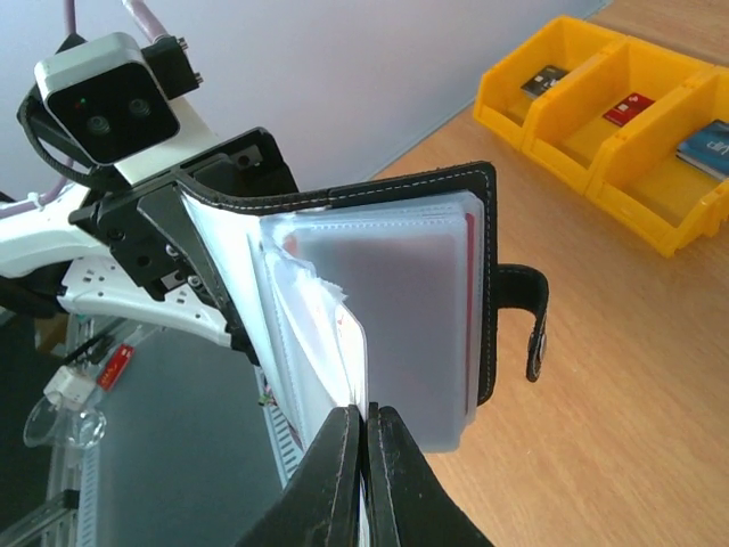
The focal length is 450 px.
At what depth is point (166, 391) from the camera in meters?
0.76

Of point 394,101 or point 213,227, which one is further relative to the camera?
point 394,101

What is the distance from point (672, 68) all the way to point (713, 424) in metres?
0.40

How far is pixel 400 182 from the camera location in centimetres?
14.1

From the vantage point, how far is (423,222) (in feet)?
0.43

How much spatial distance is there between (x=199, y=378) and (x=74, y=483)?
0.28 metres

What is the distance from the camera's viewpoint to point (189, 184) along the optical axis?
0.18 m

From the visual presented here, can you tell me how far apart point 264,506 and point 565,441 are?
369mm

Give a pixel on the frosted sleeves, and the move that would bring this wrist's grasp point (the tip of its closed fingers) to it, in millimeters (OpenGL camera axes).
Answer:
(422,309), offset (19, 21, -48)

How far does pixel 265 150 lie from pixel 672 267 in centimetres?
45.0

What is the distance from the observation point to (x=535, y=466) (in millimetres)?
442

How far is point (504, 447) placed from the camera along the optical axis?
0.47 metres

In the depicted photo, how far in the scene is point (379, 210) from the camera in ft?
0.46

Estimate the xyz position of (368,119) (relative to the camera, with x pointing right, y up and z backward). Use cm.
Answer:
(1.3, 26.3, -78.0)

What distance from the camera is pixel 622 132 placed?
0.49 m

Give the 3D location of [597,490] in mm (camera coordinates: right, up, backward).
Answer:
(218, -203, -408)

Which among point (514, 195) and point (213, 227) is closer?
point (213, 227)

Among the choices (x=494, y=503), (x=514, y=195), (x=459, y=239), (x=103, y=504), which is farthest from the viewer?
(x=103, y=504)
